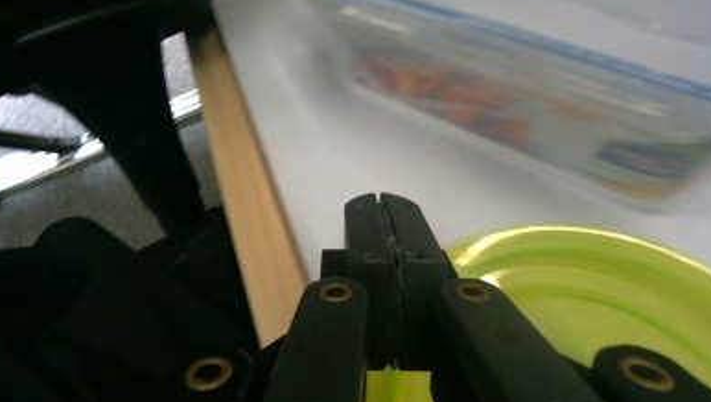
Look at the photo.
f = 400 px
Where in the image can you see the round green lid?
x=599, y=307
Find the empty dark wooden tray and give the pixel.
No empty dark wooden tray in this image
